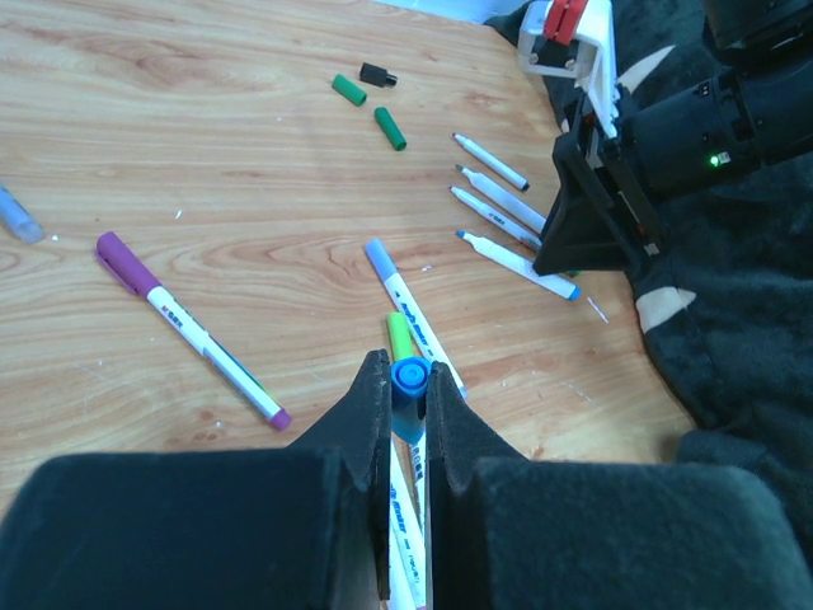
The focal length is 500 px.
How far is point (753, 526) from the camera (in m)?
0.031
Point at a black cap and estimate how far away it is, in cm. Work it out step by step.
Position in the image: (374, 75)
Edge pixels: (361, 71), (395, 82)
Apparent span = sqrt((395 - 361)**2 + (82 - 71)**2) = 36 px
Real span ~ 3.2 cm
Depth = focal length * real span / apparent span = 500 * 3.2 / 36 = 44.4 cm
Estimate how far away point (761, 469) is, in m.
0.293
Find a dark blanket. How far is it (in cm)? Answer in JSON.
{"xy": [732, 352], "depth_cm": 34.9}
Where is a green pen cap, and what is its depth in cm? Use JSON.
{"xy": [385, 120], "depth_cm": 41.8}
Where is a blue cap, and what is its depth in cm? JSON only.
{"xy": [410, 371], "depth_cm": 13.3}
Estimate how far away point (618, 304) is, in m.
0.428
